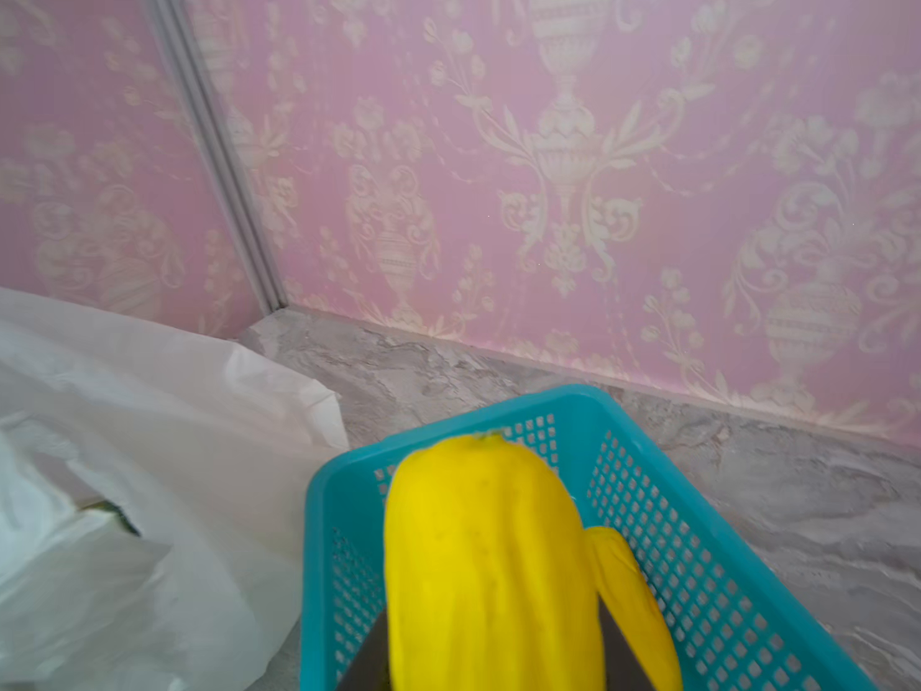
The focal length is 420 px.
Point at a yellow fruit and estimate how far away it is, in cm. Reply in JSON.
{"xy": [489, 581], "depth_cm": 7.3}
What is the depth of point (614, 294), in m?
0.55
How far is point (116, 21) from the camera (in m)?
0.58
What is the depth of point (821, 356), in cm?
47.6
